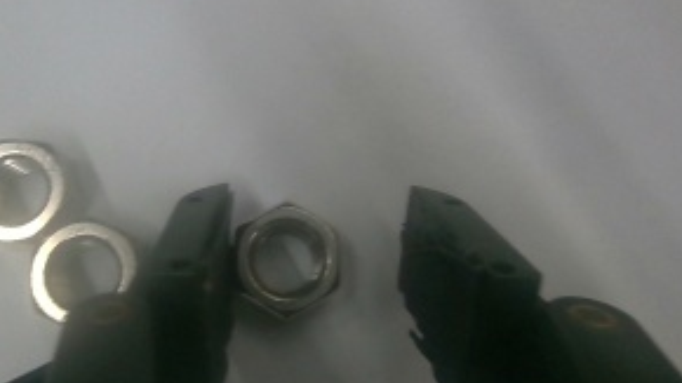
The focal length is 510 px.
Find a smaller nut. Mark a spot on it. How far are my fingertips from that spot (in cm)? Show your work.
Where the fingertips would meet: at (307, 231), depth ≈ 11.2 cm
Smaller nut: at (281, 287), depth ≈ 11.3 cm
Forward = object depth - fingertip depth = 11.3 - 11.2 = 0.1 cm
Right of the fingertips ≈ -0.6 cm
Down from the fingertips ≈ 1.3 cm
Straight-line distance = √(forward² + right² + down²) = √(0.1² + (-0.6)² + 1.3²) = 1.4 cm
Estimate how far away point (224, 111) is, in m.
0.121
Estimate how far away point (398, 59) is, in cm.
12.5
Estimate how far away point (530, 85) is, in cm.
12.4
